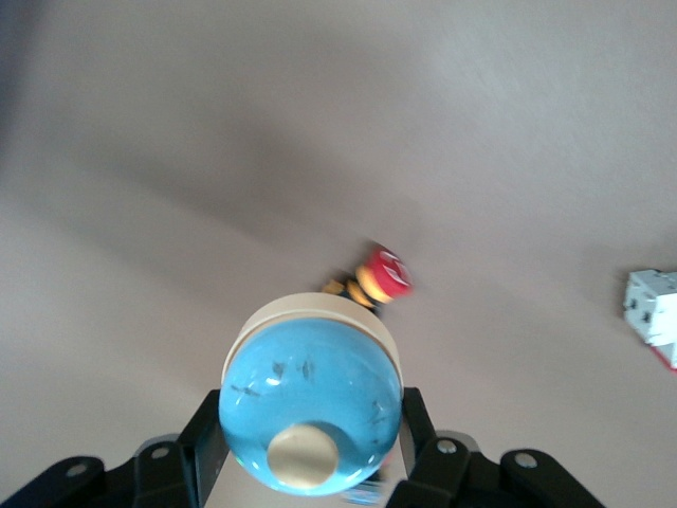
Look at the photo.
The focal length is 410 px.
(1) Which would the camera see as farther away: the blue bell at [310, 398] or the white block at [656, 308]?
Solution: the white block
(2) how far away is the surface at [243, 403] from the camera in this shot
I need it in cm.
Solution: 11.7 centimetres
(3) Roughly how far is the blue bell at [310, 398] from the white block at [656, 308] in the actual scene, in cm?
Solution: 27.7 centimetres
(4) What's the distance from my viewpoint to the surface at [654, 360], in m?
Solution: 0.333 metres
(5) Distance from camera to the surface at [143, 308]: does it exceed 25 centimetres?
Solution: yes
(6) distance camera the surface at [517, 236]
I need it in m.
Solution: 0.299 metres
